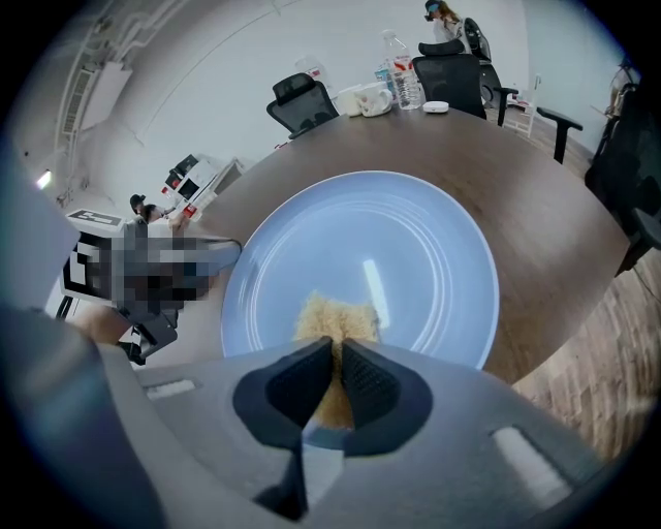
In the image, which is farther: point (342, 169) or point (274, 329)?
point (342, 169)

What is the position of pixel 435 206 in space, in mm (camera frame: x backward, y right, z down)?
(-118, 87, -47)

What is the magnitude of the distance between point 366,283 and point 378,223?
66 mm

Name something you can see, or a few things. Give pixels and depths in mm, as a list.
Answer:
- sponge [337, 315]: 125 mm
- plate [413, 248]: 129 mm

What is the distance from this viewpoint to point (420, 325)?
0.324 ft

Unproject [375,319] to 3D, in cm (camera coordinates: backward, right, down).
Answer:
(-11.8, 3.2, 4.7)

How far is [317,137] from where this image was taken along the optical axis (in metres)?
0.43

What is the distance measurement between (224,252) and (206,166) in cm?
218.6

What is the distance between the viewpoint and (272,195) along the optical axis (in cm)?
32.3

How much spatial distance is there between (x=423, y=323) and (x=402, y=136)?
33.1 cm

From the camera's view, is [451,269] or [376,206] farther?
[376,206]

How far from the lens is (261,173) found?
0.47 metres

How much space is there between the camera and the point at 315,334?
0.12 metres

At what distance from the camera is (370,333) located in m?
0.12

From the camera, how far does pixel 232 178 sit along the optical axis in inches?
75.02

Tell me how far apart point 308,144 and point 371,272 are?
495mm

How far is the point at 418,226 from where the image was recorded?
132mm

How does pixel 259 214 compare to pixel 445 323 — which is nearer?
pixel 445 323
